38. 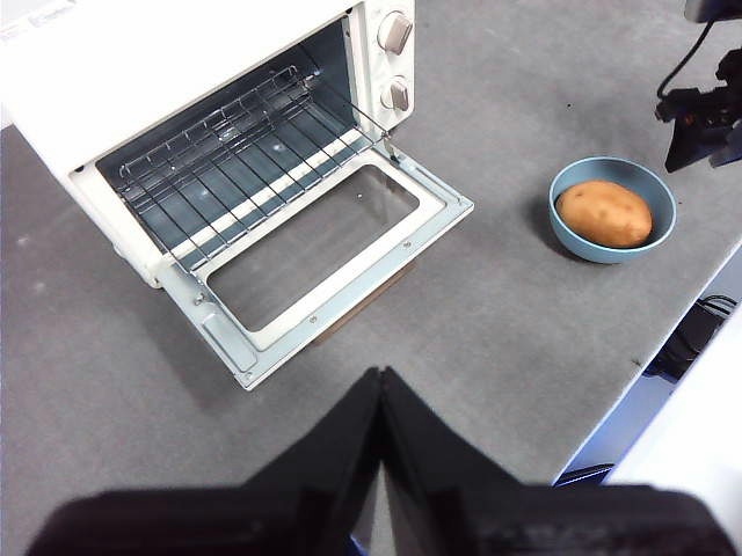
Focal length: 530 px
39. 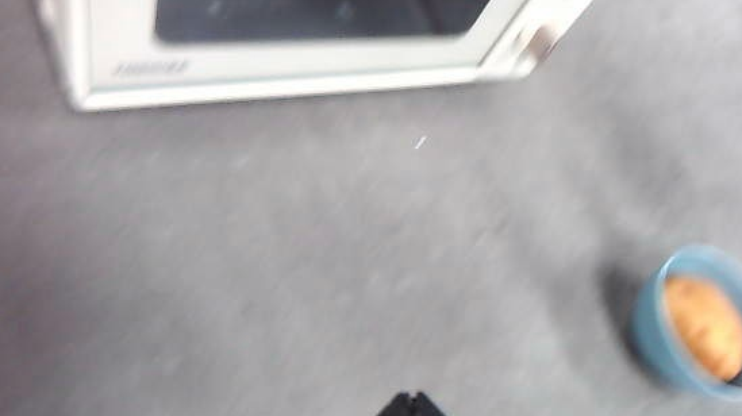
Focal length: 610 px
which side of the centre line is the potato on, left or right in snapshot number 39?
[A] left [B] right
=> [B]
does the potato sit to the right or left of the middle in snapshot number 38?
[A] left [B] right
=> [B]
